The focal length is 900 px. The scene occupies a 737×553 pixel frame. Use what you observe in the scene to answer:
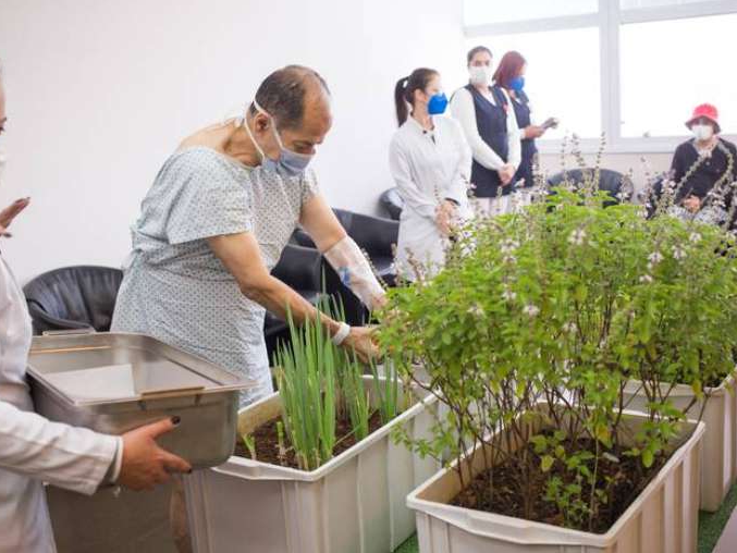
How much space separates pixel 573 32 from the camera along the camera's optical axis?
7.41 metres

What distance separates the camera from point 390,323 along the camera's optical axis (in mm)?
1649

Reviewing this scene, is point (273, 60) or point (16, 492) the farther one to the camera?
point (273, 60)

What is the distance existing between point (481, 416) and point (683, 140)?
231 inches

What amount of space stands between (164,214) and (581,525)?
1168mm

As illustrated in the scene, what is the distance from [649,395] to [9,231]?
2.89m

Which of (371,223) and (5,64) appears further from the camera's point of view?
(371,223)

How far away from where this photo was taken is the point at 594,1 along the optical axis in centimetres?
723

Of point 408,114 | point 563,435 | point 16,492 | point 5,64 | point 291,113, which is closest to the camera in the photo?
point 16,492

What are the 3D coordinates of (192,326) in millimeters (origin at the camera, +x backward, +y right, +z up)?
(-2194, -433, -122)

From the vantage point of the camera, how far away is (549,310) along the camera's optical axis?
1.46 meters

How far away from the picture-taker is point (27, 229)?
389cm

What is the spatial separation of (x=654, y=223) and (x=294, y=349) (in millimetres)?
825

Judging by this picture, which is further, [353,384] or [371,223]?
[371,223]

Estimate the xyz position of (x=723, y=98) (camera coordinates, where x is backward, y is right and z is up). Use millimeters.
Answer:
(-6885, 2713, 1361)

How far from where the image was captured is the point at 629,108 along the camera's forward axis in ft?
23.8

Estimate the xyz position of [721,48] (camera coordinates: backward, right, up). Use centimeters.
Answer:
(-686, 269, 174)

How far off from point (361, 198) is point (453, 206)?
2.07 m

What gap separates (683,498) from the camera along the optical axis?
6.11 ft

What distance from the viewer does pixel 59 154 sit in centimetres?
402

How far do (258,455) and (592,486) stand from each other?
0.75m

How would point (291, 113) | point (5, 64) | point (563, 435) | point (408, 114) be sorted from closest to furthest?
point (563, 435) < point (291, 113) < point (5, 64) < point (408, 114)

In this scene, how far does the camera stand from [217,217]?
202cm
